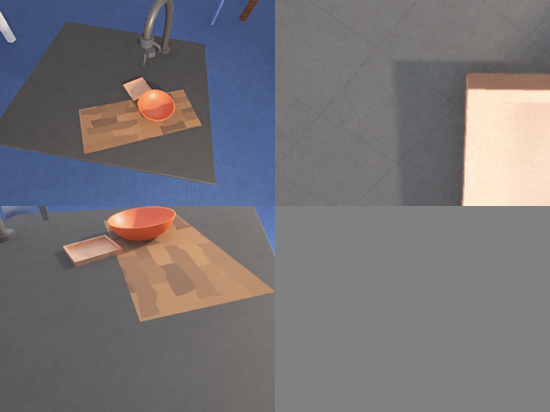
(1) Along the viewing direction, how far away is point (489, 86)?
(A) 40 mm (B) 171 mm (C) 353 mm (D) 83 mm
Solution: (B)
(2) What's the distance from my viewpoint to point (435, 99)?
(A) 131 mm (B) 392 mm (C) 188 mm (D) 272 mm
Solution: (C)
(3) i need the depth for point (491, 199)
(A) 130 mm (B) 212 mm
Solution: (B)
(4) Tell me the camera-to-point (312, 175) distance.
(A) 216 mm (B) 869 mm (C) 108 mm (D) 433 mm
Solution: (A)
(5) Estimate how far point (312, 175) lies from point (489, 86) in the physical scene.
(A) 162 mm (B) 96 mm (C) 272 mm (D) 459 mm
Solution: (B)
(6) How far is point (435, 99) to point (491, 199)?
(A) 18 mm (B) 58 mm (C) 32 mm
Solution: (B)
